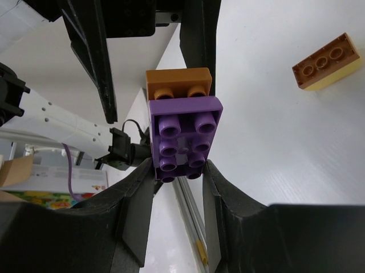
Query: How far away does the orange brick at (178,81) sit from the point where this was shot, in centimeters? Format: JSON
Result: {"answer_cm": 10}
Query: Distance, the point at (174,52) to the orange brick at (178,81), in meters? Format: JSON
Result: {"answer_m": 0.58}
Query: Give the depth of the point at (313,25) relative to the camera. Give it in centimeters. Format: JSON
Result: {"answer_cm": 30}
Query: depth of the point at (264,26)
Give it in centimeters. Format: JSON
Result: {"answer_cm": 37}
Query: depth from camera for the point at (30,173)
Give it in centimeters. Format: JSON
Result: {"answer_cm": 72}
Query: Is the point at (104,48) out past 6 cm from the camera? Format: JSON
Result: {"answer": true}
